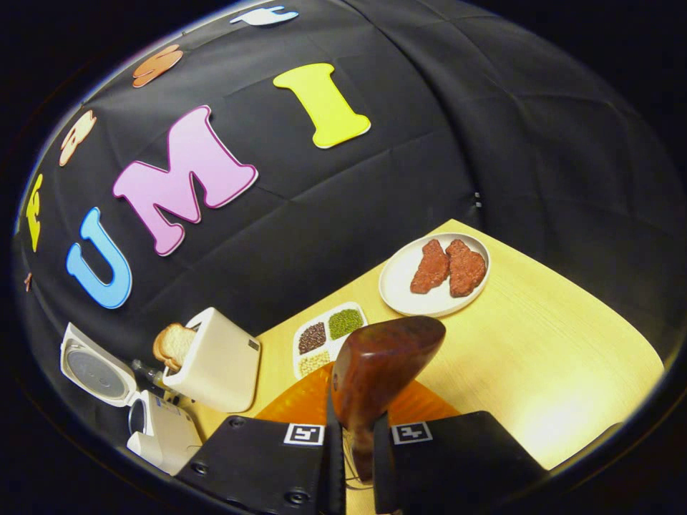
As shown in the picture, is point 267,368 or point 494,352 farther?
point 267,368

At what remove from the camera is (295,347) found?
400mm

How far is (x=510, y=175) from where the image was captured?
0.513 metres

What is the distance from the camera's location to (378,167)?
55.7cm

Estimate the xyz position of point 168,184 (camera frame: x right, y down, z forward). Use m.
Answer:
(-0.444, -0.210, 0.425)

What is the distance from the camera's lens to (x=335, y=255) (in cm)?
61.4

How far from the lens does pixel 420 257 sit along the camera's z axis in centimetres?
42.9

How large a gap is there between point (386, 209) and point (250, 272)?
0.409 m

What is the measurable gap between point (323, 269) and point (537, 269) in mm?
503

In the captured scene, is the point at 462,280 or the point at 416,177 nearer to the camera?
the point at 462,280

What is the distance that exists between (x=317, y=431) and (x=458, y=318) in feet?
0.916

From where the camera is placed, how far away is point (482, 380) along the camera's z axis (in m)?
0.188

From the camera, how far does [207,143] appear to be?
0.420 meters

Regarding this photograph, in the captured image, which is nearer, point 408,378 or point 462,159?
point 408,378

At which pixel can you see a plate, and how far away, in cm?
[396, 286], 40.0 cm

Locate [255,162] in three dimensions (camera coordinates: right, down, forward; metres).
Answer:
(-0.212, -0.258, 0.476)

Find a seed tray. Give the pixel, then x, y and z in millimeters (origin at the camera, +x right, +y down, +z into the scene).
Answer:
(328, 337), at (-28, 158, 381)

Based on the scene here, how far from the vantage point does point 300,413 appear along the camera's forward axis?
7.8 cm

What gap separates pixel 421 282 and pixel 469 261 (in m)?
0.089
